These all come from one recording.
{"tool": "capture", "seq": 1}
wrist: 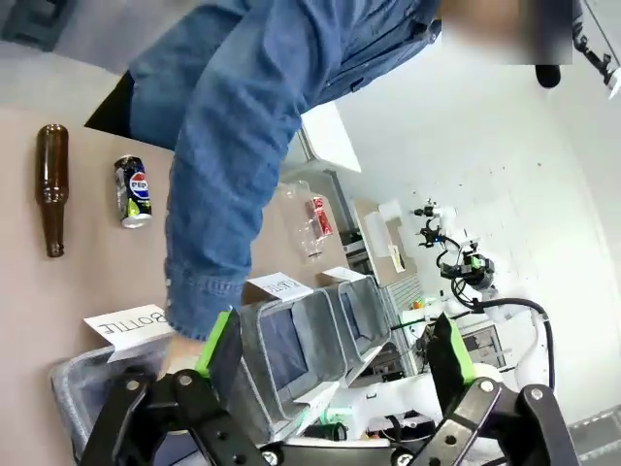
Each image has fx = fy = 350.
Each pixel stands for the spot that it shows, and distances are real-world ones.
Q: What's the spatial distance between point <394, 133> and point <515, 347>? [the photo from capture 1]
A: I get 2.447 metres.
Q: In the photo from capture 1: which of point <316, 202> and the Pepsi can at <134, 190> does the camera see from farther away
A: That's point <316, 202>.
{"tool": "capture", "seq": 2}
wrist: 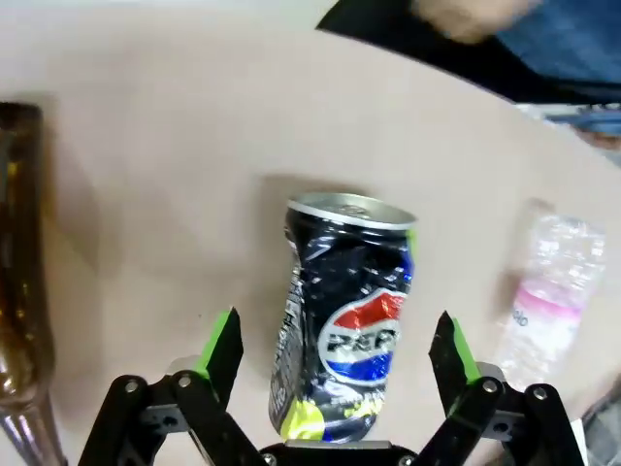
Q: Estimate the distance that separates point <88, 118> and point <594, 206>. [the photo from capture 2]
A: Around 0.352 metres.
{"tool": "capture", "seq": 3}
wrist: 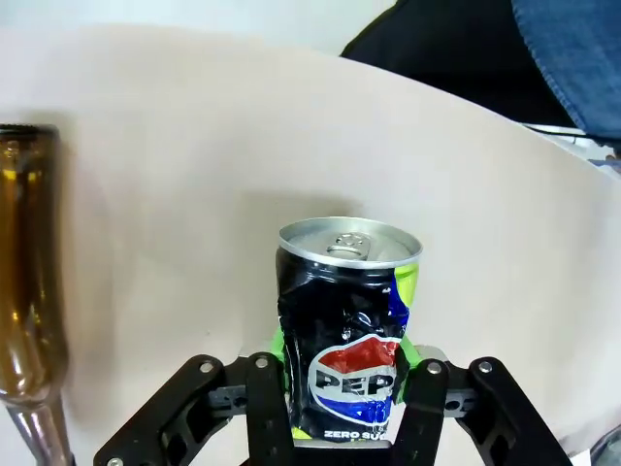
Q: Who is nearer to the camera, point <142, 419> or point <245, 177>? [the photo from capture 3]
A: Looks like point <142, 419>.
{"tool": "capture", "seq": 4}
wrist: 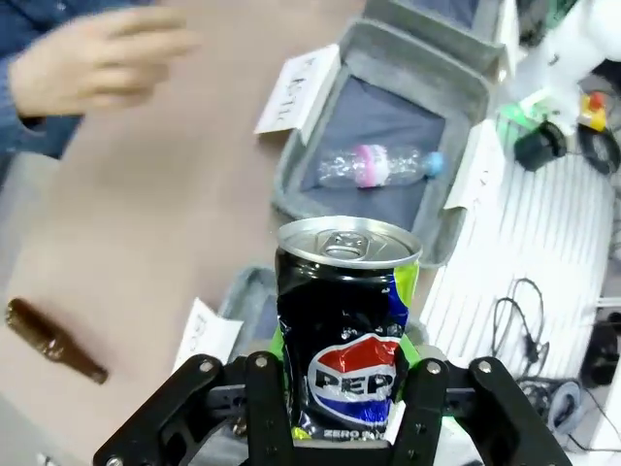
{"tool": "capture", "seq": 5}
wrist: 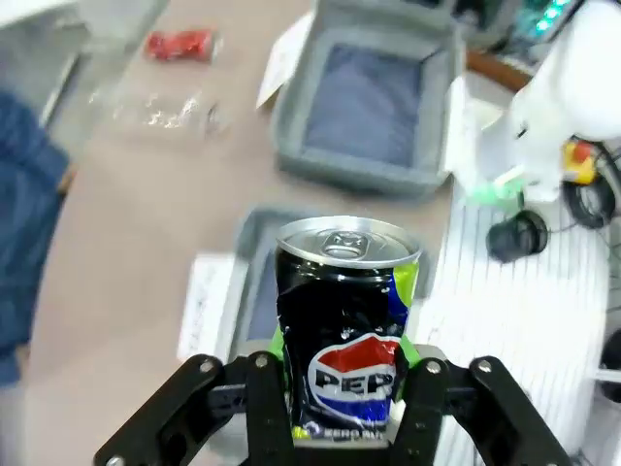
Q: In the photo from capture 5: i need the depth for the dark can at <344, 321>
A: 0.111 metres, roughly.
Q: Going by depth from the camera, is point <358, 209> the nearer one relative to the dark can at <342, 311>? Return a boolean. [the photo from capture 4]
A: false
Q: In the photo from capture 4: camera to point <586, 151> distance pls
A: Looks like 0.665 metres.
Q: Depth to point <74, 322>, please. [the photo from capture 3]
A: About 0.147 metres from the camera.
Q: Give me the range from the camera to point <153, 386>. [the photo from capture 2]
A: About 0.097 metres.
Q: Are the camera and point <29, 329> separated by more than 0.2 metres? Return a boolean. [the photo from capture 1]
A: true
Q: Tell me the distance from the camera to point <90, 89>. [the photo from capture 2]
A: Depth: 0.115 metres.
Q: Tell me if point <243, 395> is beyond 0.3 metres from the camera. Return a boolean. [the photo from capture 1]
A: true
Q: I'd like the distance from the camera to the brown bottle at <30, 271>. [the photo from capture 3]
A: 0.109 metres, roughly.
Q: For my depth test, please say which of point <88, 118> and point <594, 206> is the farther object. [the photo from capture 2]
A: Farther: point <594, 206>
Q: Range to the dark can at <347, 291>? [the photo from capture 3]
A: The depth is 0.114 metres.
